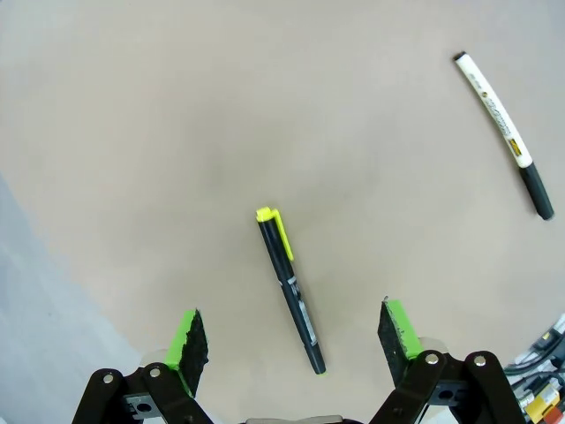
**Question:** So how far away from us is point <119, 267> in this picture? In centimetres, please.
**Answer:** 21.0 cm

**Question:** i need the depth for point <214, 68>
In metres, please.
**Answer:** 0.175 m

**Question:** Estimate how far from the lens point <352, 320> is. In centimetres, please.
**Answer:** 21.7 cm

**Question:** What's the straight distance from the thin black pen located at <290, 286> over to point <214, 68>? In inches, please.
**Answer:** 5.6 in

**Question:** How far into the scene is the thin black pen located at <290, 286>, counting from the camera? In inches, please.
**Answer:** 7.8 in

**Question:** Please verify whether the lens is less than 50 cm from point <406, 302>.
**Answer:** yep

